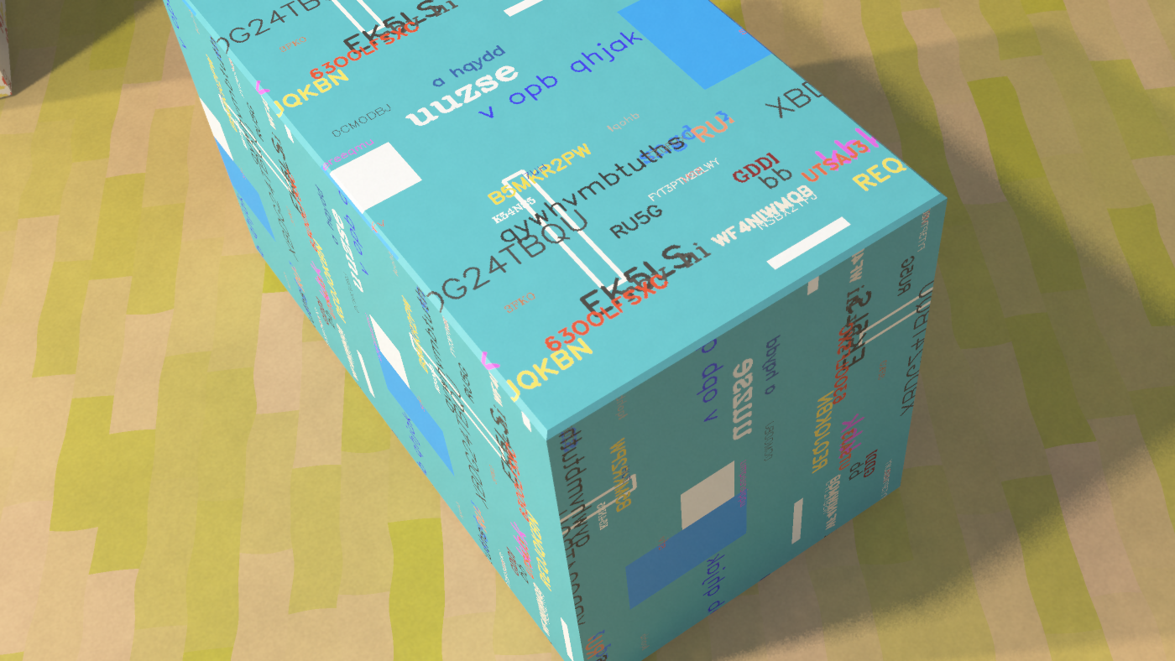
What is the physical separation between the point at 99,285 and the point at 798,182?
0.572ft

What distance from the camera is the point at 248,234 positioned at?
335 mm

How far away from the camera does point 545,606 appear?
255 millimetres

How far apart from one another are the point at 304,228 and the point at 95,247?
0.290ft

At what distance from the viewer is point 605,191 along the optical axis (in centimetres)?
22.5

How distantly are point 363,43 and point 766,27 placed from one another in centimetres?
14.3

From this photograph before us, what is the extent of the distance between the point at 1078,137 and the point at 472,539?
16.3 centimetres

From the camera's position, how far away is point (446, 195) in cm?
22.7

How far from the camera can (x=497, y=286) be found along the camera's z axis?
0.215m

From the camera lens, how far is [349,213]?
232 millimetres

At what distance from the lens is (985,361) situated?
299mm

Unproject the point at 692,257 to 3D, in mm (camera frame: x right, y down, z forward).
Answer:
(15, -10, 216)

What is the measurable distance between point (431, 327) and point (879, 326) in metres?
0.069

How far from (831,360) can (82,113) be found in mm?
215

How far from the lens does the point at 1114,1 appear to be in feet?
1.186

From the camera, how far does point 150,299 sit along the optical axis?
326 mm

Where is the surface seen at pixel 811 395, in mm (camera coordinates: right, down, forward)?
(35, 10, 236)

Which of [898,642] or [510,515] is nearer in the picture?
[510,515]

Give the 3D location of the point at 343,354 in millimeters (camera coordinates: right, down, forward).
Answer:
(-49, 5, 302)

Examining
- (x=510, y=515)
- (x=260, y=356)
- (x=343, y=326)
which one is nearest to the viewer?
(x=510, y=515)

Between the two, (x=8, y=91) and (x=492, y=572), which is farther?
(x=8, y=91)

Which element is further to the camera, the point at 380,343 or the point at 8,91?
the point at 8,91

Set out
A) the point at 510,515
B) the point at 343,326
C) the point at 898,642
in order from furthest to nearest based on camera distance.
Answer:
the point at 343,326 > the point at 898,642 > the point at 510,515
